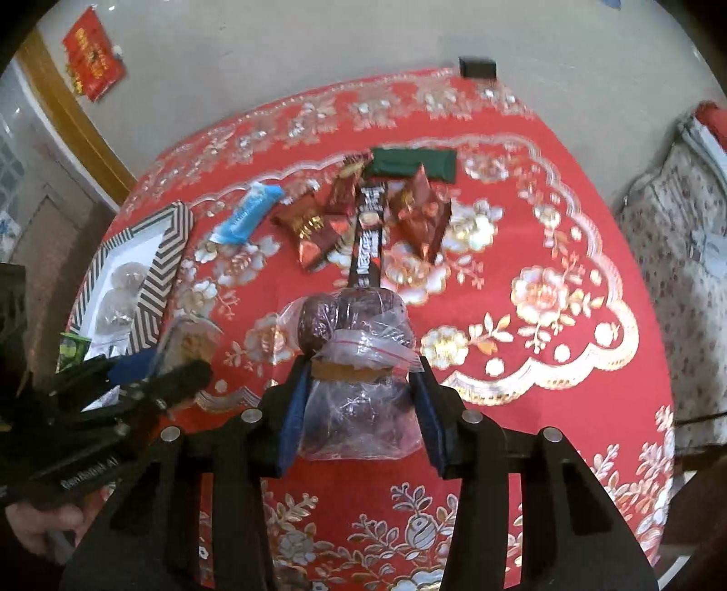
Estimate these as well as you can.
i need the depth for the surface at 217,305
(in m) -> 0.234m
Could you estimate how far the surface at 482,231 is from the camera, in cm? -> 20.8cm
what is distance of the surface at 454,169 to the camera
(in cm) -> 24.2cm
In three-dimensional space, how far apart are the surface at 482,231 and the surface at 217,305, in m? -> 0.240m
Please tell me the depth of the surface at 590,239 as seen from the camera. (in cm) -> 18.0cm
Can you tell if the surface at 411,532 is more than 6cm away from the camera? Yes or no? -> Yes
